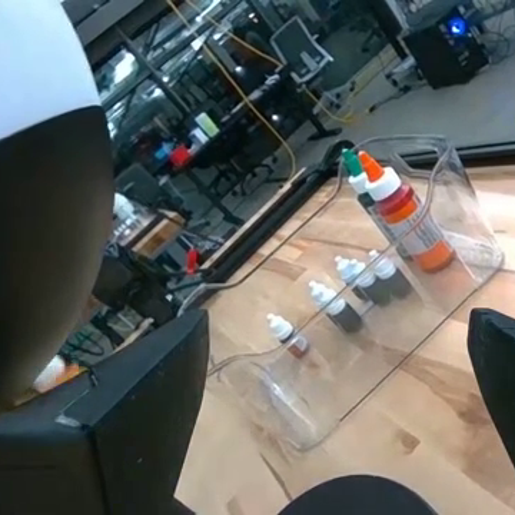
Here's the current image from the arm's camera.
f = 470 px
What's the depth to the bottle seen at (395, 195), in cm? About 37.7 centimetres.
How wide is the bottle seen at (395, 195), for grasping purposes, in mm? About 31 millimetres.
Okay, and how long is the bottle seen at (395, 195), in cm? About 11.5 centimetres.
